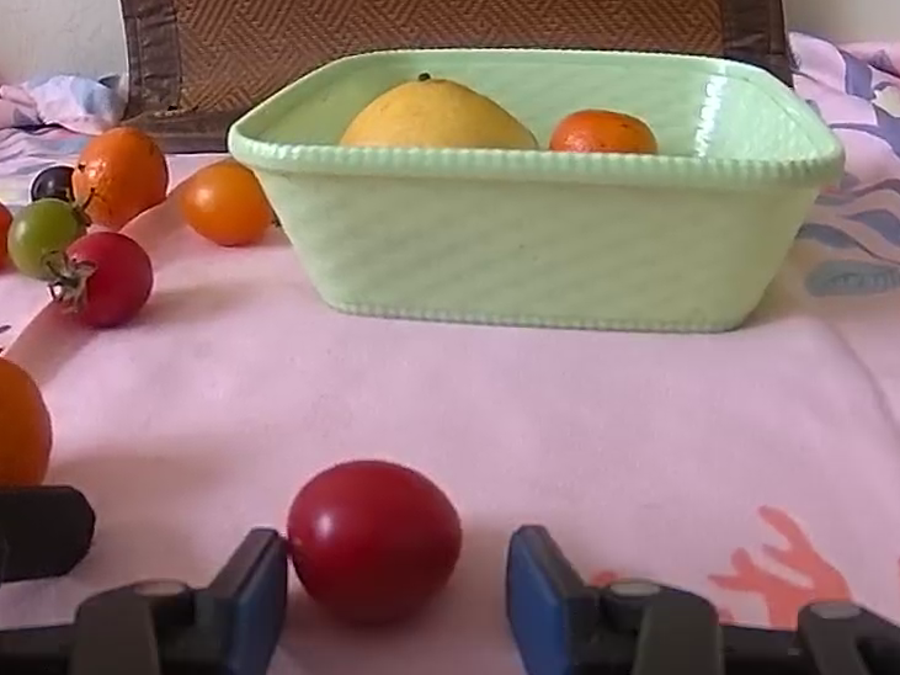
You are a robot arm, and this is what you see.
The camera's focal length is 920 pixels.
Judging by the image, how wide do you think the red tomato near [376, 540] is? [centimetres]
2.7cm
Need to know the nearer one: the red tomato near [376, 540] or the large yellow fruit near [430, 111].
the red tomato
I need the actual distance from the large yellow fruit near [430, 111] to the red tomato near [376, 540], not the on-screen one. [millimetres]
143mm
